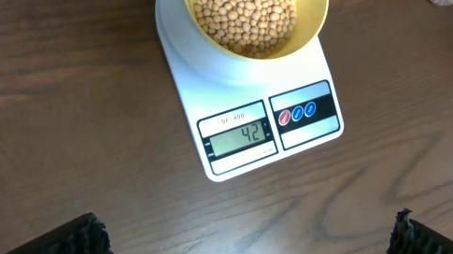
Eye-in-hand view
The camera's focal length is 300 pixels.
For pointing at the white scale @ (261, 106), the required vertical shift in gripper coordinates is down.
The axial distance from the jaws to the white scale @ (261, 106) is 20.2 centimetres.
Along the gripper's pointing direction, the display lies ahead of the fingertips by 19.0 centimetres.
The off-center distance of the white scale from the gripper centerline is 1.1 centimetres to the right.
